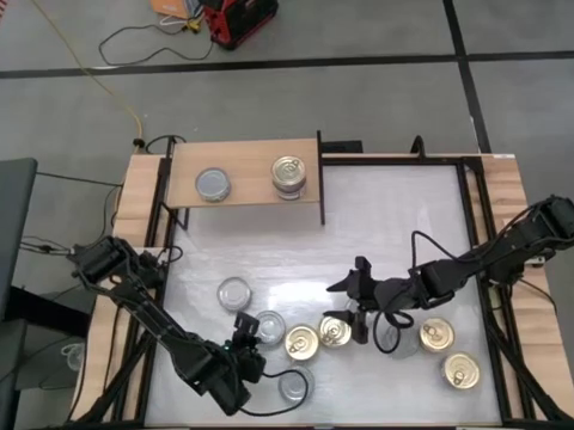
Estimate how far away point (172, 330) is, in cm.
67.1
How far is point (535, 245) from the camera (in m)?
0.650
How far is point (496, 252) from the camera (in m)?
0.685
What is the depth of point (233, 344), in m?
0.837
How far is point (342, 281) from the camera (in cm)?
85.2
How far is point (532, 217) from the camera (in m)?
0.671
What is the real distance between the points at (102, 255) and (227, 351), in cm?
32.1
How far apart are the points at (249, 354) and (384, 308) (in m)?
0.300
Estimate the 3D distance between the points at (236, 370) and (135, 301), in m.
0.284
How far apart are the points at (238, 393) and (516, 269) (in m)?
0.664
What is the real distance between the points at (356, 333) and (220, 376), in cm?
27.5
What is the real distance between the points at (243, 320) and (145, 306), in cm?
24.7
